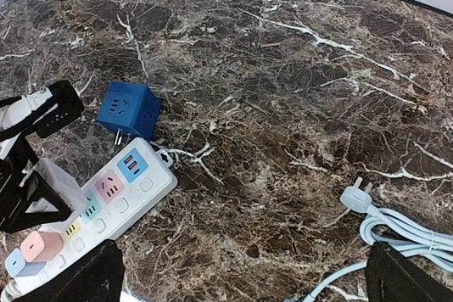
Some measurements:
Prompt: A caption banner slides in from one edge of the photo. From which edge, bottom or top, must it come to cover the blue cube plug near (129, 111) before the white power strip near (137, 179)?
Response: top

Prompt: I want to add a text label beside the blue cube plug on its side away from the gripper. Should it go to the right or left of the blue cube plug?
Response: left

